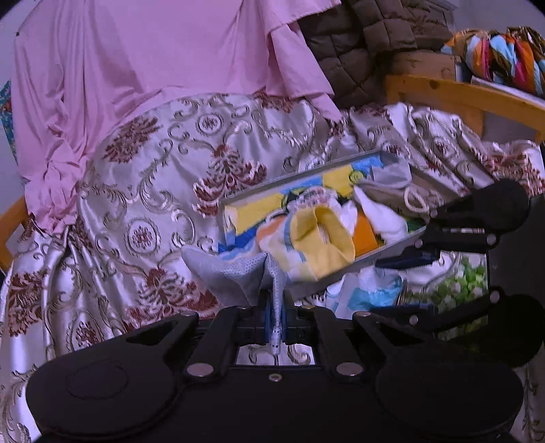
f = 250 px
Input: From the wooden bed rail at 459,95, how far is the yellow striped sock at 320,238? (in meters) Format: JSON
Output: {"value_m": 0.518}
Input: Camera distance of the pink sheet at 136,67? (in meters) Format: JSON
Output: {"value_m": 0.610}
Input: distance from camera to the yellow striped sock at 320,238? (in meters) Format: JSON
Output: {"value_m": 0.271}
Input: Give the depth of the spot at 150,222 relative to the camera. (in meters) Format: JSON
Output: {"value_m": 0.403}
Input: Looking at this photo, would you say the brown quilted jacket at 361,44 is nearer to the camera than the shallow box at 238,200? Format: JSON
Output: {"value": false}
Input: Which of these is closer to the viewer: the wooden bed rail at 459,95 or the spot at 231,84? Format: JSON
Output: {"value": "wooden bed rail at 459,95"}
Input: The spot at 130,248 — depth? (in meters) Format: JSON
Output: {"value_m": 0.368}
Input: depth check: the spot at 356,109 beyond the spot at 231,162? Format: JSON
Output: {"value": true}
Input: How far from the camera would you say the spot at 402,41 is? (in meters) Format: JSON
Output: {"value_m": 0.428}
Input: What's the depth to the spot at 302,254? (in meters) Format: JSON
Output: {"value_m": 0.261}
